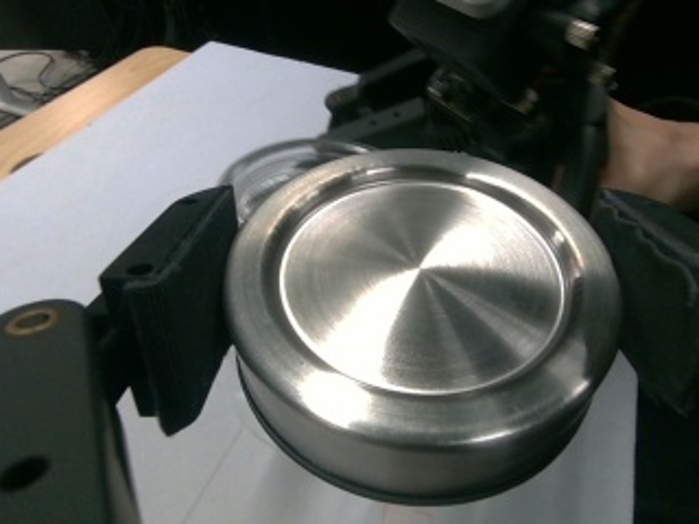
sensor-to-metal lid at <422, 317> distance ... 8.1 centimetres
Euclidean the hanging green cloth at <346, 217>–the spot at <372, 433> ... no hanging green cloth in view
